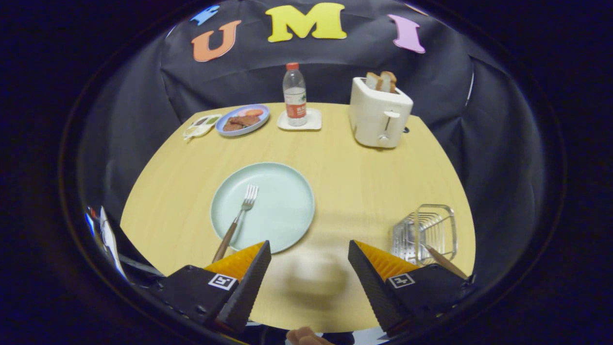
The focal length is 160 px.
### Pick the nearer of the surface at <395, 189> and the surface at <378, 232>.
The surface at <378, 232>.

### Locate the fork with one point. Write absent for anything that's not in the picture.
<237, 220>

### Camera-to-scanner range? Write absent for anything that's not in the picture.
absent

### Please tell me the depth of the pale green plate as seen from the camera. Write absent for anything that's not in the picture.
29.4 centimeters.

